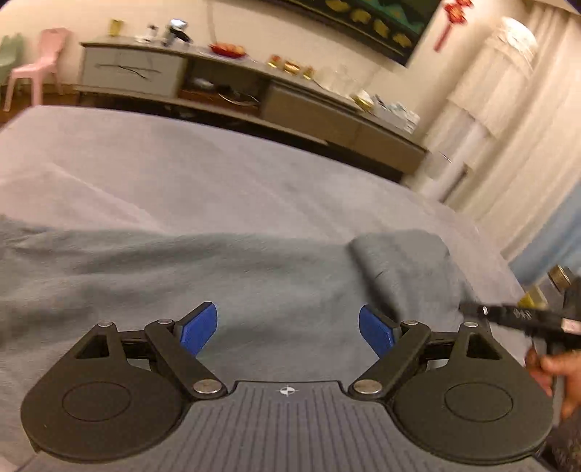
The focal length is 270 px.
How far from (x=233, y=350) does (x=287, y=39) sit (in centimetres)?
184.5

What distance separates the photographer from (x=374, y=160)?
1763 millimetres

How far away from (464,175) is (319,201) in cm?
210.0

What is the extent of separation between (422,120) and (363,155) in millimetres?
830

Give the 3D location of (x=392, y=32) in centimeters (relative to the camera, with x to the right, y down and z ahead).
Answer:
(70.7, -144.2, 130.8)

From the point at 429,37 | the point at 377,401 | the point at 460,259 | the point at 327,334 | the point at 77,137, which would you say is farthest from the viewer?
the point at 429,37

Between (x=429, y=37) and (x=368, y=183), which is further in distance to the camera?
(x=429, y=37)

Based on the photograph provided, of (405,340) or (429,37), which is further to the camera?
(429,37)

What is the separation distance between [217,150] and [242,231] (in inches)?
7.49

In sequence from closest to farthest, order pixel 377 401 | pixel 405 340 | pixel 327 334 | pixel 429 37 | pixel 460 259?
pixel 377 401
pixel 405 340
pixel 327 334
pixel 460 259
pixel 429 37

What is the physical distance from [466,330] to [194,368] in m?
0.091

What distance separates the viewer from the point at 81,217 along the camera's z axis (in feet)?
0.748

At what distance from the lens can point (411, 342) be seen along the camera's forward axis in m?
0.081

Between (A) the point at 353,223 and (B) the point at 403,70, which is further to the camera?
(B) the point at 403,70

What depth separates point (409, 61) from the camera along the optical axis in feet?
4.839

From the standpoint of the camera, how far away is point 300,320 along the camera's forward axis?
259 mm

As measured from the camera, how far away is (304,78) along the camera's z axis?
1.566 m

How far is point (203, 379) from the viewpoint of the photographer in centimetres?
6.3

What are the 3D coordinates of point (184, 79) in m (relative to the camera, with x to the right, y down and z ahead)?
(-0.592, -0.956, 1.264)

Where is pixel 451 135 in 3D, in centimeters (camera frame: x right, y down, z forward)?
(125.2, -84.6, 168.2)

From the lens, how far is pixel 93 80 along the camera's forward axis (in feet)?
3.361

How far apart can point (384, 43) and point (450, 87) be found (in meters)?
0.793

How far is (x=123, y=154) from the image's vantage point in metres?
0.324
